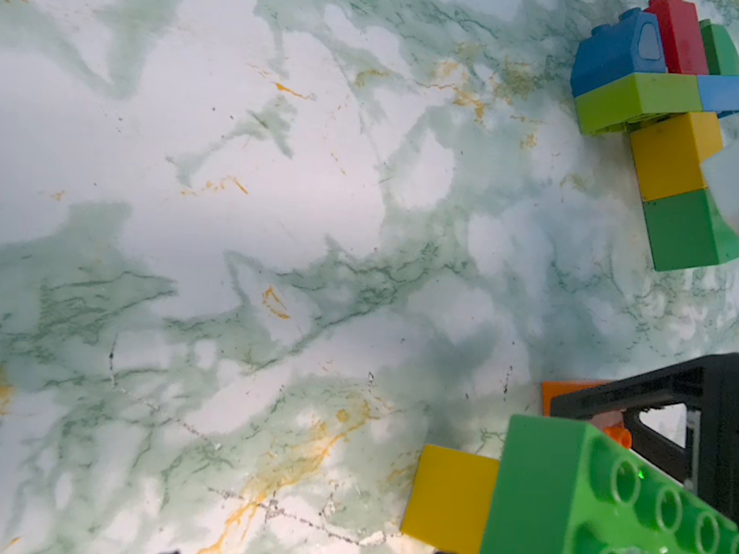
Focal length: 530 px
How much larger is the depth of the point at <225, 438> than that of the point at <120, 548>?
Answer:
2.3 cm
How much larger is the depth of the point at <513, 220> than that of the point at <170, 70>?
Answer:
9.7 cm
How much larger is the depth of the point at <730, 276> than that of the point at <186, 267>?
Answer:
23.0 cm
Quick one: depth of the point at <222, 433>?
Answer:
16.2 cm
